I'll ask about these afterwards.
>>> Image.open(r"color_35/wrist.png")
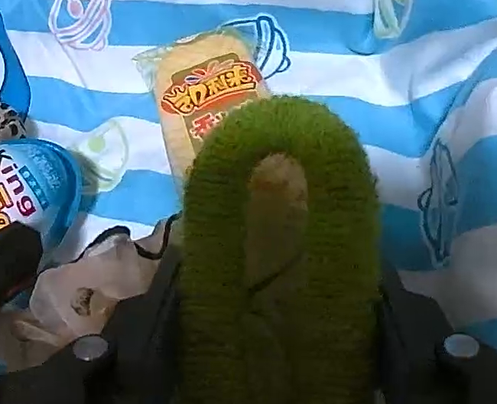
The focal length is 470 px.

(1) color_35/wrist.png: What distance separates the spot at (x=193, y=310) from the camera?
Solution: Its depth is about 0.100 m.
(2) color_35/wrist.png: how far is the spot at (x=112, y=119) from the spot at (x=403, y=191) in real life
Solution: 0.124 m
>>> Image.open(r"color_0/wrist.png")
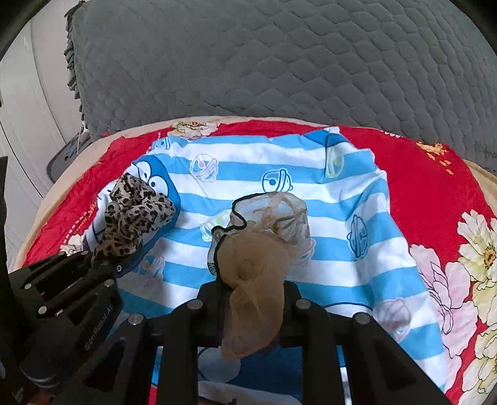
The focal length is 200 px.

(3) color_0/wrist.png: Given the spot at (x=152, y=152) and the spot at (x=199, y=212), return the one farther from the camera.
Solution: The spot at (x=152, y=152) is further away.
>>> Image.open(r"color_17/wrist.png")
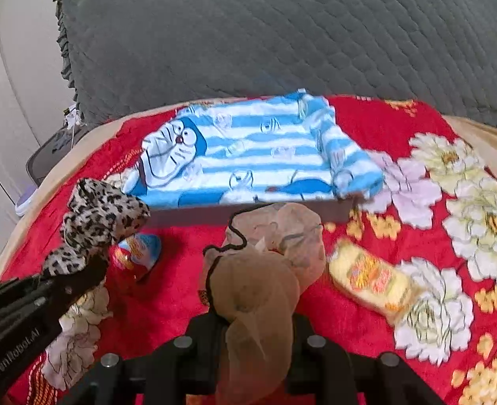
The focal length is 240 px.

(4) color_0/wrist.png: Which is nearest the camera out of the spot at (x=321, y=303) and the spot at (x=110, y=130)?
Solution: The spot at (x=321, y=303) is the nearer one.
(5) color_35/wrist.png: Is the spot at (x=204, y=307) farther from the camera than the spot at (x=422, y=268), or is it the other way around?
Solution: The spot at (x=422, y=268) is more distant.
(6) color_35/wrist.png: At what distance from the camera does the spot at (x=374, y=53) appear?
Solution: Maybe 0.179 m.
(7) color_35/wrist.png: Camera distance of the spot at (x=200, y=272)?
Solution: Somewhere near 0.100 m.
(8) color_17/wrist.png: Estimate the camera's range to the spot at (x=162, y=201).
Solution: 0.277 m from the camera.
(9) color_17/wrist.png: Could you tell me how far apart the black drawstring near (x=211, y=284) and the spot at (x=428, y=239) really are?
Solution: Best guess: 0.245 m.
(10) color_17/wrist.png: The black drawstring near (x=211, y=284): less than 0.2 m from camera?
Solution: yes
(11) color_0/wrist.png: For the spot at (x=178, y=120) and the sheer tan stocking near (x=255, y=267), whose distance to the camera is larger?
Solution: the spot at (x=178, y=120)
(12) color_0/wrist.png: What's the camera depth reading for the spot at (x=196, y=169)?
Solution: It's about 0.229 m away.
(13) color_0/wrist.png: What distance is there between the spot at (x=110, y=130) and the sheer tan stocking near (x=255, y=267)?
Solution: It comes to 0.670 m.
